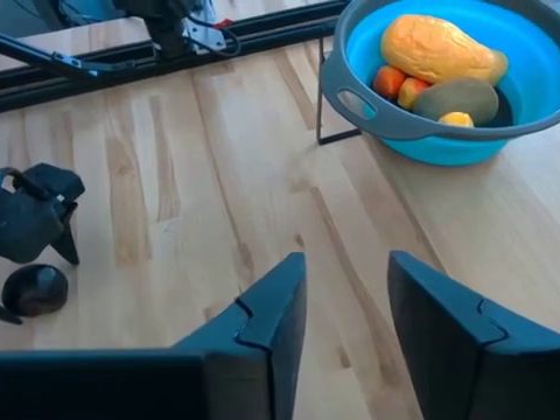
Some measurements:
(1) If the centre marker had to be moved to sit on the round blue bowl at (x=516, y=27), should the marker go left or right?
Solution: Right.
(2) Sweeping right in the camera image, does the gripper travel toward or away from the orange-yellow fruit at (x=428, y=48)?
Solution: Toward.
